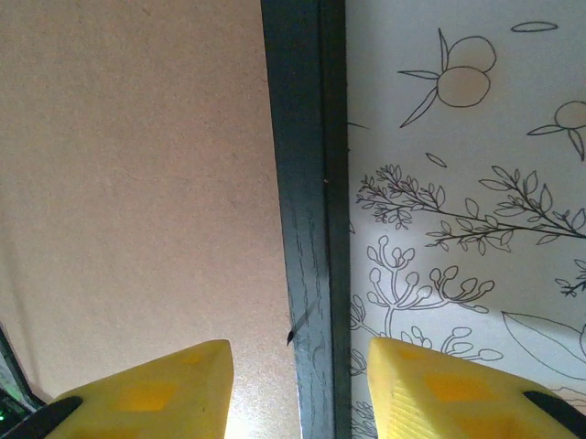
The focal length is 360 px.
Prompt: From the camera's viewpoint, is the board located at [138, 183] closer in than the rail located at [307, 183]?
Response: No.

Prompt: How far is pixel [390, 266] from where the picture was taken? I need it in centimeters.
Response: About 10.7 centimeters.

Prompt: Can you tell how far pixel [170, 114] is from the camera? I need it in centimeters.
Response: About 12.7 centimeters.

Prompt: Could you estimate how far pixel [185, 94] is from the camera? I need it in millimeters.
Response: About 120 millimeters.

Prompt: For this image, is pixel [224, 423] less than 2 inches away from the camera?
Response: No.

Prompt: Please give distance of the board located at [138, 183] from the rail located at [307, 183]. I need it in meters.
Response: About 0.085 meters.

